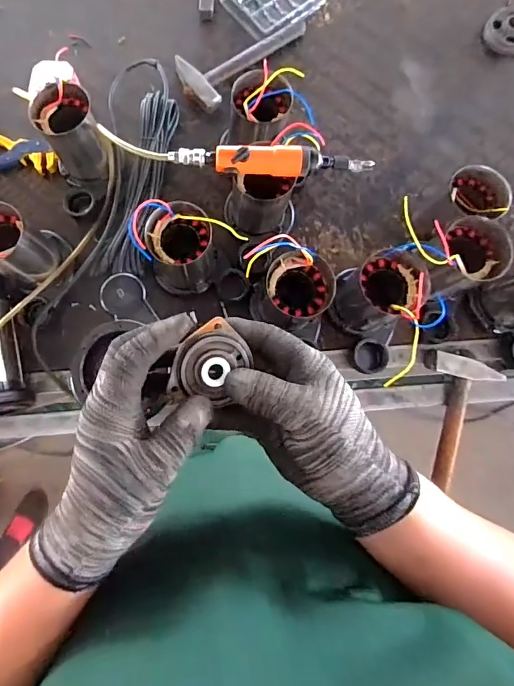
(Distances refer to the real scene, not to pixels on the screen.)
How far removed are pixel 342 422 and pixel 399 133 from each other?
708 millimetres

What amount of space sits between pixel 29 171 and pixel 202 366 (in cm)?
64.2

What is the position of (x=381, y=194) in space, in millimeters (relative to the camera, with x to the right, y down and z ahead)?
(227, -280, 788)

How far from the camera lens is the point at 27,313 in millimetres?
675

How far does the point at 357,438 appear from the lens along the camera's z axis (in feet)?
1.02

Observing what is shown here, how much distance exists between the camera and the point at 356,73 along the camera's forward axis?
2.633 ft

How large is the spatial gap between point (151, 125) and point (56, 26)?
347 millimetres

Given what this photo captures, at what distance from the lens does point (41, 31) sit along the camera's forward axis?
0.74 metres

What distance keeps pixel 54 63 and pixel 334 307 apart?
0.62 metres

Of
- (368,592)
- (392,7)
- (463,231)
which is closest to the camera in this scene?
(368,592)

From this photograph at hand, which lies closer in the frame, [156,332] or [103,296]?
[156,332]

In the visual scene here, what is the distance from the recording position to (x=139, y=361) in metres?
0.29

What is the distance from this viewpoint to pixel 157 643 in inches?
11.05

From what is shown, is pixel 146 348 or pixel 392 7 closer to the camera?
pixel 146 348

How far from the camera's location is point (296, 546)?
35.8 centimetres

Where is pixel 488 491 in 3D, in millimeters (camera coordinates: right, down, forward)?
(764, 480, 1619)

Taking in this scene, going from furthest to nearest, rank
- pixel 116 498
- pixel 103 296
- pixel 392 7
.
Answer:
pixel 392 7 > pixel 103 296 > pixel 116 498

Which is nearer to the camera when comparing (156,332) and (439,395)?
(156,332)

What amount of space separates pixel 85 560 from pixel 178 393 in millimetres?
120

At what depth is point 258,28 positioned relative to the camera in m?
0.78

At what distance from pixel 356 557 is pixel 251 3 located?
942mm

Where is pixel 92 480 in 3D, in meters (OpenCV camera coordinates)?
(-0.107, 0.086, 0.279)

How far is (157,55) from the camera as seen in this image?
2.567 ft
